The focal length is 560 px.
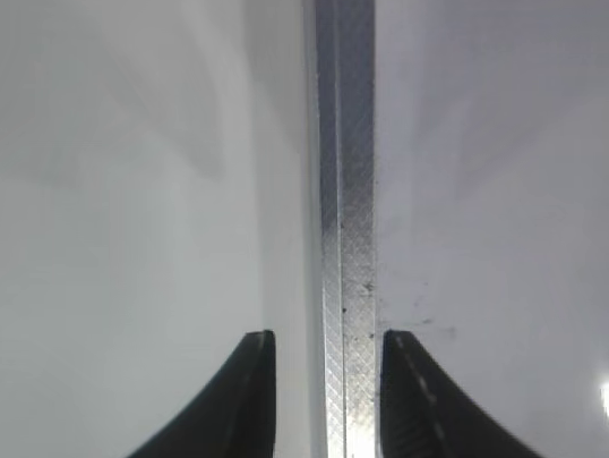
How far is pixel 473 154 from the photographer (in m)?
0.16

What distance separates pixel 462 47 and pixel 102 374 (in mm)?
139

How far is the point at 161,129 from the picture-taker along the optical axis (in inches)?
5.88

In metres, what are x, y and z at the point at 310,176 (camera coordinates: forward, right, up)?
(0.158, 0.002, 0.015)

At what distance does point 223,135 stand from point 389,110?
4.7cm

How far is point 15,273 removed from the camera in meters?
0.15

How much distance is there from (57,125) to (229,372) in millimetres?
87

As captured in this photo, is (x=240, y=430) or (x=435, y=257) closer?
(x=240, y=430)

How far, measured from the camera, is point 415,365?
0.10 metres

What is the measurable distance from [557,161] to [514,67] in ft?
0.10

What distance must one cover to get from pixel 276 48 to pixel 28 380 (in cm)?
11.7

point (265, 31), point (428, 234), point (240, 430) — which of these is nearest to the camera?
point (240, 430)

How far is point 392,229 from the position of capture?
0.541 ft

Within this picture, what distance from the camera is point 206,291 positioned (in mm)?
163

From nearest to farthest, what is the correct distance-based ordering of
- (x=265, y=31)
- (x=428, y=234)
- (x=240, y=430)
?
1. (x=240, y=430)
2. (x=265, y=31)
3. (x=428, y=234)

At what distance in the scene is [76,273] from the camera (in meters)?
0.16

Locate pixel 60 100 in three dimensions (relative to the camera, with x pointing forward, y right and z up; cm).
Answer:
(14.4, -6.2, 3.3)

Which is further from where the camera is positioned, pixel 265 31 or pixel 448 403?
pixel 265 31

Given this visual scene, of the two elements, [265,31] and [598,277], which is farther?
[598,277]

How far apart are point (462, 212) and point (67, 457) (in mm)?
140

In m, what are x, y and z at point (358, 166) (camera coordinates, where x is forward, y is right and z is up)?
(0.158, 0.015, 0.018)

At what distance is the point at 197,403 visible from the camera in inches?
3.45

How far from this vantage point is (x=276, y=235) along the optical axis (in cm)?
16.1
